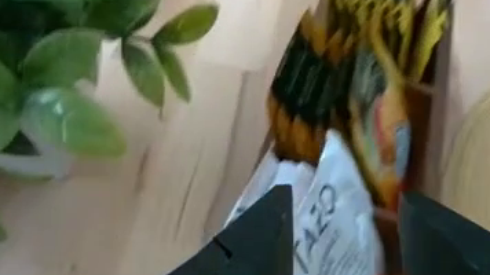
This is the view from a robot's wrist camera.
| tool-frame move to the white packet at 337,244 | 0.2 centimeters to the left; 3.3 centimeters down; 3.3 centimeters forward. |
